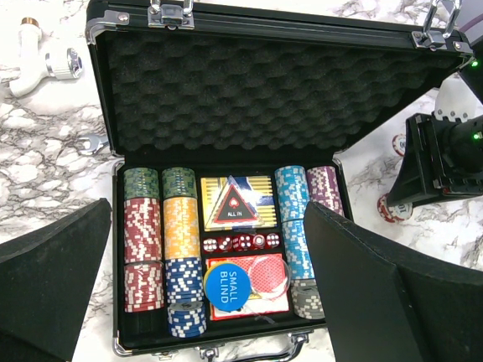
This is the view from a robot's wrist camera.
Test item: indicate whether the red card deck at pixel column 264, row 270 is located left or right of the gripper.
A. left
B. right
B.
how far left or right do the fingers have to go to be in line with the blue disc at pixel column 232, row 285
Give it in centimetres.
Right 2.0 centimetres
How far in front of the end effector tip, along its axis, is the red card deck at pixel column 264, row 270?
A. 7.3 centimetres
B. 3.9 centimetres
A.
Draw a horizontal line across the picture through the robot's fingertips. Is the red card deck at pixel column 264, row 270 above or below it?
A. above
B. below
B.
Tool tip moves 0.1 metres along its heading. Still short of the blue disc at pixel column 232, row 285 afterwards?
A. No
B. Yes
A.
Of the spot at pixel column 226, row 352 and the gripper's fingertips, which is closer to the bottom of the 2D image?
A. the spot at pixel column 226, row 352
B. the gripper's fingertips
A.
